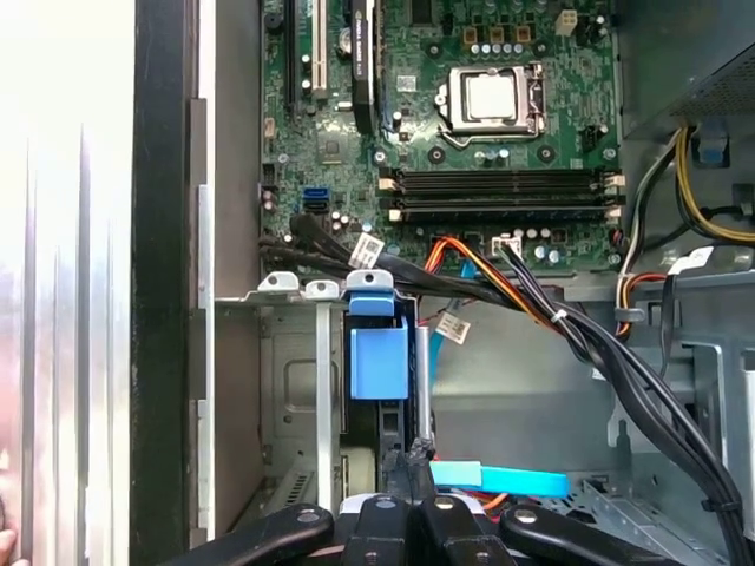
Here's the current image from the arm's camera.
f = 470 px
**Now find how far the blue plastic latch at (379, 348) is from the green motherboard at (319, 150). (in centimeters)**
approximately 19.1 centimeters

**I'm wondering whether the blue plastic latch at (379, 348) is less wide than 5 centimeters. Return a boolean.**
true

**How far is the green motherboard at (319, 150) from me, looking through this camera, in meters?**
approximately 0.318 meters

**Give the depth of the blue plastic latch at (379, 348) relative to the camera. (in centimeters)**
approximately 17.2 centimeters

